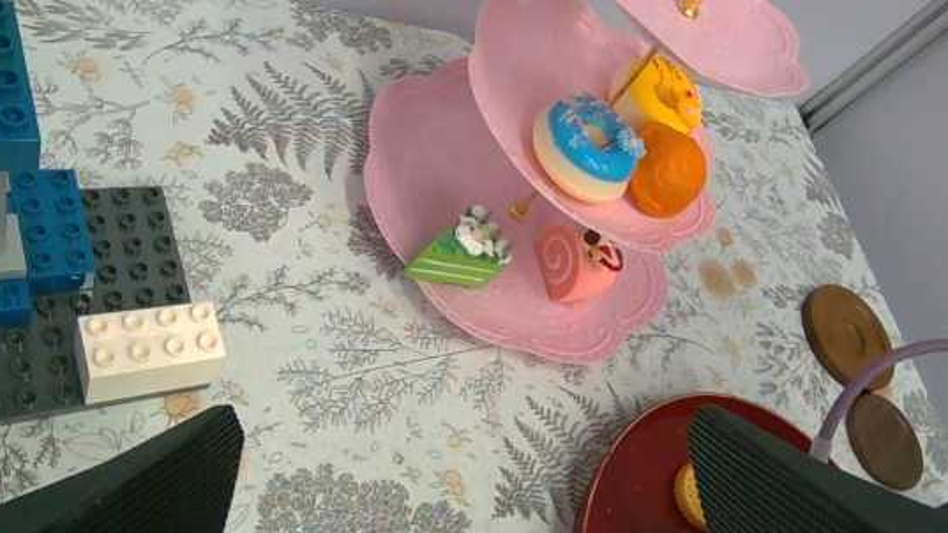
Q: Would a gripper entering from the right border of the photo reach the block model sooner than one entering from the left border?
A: no
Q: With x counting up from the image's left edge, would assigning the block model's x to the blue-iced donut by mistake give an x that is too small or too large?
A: too small
